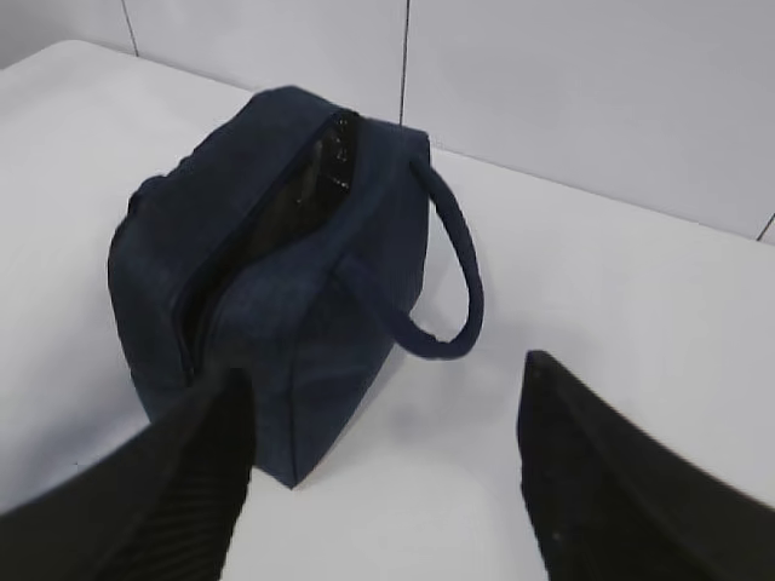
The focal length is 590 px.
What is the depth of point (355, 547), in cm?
38.2
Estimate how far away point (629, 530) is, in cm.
7.4
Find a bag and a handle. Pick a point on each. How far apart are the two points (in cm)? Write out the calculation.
Bag: pixel (270, 259), depth ≈ 31.7 cm
Handle: pixel (418, 341), depth ≈ 32.4 cm
Offset in the image plane ≈ 9.1 cm
Depth offset = 32.4 - 31.7 = 0.7 cm
Total distance = √(offset in the image plane² + depth offset²) = √(9.1² + 0.7²) = 9.1 cm
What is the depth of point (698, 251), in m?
0.590
